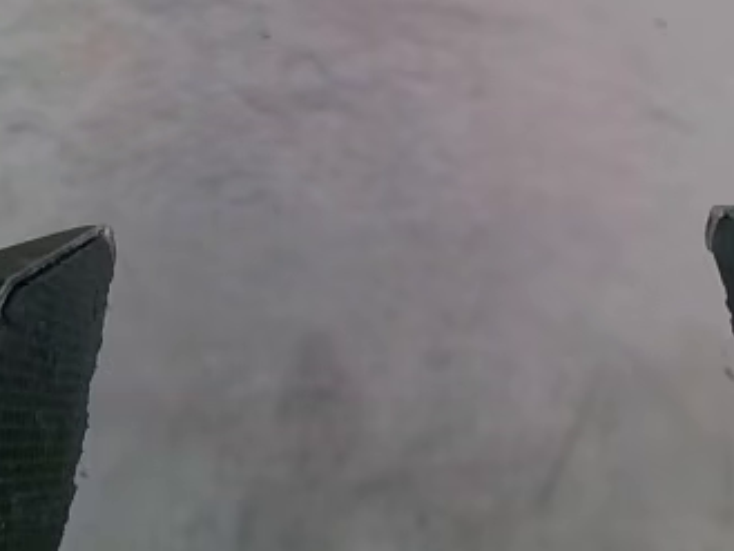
What's the straight distance from the surface at column 172, row 518 over to the surface at column 134, row 79 (millimeters)? Roughly is fine.
=> 116
Compared with the surface at column 172, row 518, is the surface at column 315, row 293 closer to the camera?
=> No.
What's the z-distance of the surface at column 177, row 543 from the camera (millimeters)? Roughly is fine.
=> 162
